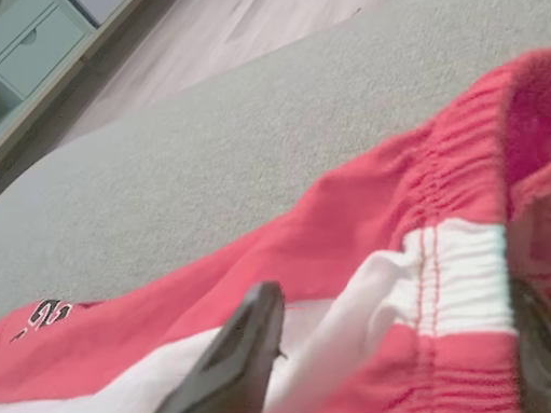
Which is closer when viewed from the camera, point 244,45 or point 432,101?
point 432,101

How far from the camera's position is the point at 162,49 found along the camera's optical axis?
2.301m

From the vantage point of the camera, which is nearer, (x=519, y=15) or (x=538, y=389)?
(x=538, y=389)

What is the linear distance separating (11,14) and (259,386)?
2381 millimetres

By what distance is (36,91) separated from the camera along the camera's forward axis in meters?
2.190

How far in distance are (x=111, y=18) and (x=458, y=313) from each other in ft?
8.524

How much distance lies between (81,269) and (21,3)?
2.194m

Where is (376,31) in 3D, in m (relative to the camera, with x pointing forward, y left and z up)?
(0.294, -0.056, 0.095)

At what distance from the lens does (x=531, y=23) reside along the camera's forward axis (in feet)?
0.663

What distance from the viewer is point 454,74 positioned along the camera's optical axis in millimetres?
208

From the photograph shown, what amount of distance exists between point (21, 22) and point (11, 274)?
6.823 ft

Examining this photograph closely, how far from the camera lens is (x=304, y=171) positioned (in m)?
0.227

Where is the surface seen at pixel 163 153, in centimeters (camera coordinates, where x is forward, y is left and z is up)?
(35.3, 6.7, 3.2)

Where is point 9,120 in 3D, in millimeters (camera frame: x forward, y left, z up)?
(2124, 927, 298)

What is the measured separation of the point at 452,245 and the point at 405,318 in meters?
0.015

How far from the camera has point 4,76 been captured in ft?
6.970

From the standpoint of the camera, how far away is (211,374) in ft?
0.281

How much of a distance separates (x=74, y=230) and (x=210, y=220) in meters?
0.142

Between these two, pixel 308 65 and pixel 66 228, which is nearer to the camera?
pixel 308 65

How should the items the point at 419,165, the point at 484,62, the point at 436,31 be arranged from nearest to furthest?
1. the point at 419,165
2. the point at 484,62
3. the point at 436,31

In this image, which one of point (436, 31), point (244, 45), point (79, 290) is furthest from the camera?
point (244, 45)

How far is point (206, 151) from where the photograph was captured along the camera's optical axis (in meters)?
0.311

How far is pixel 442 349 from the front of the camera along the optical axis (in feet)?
0.267
